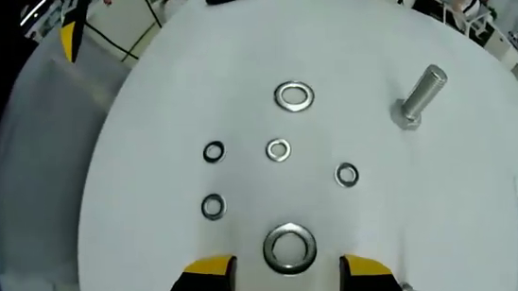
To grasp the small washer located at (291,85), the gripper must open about 3.6 cm.
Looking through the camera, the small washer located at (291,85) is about 17.5 cm away.
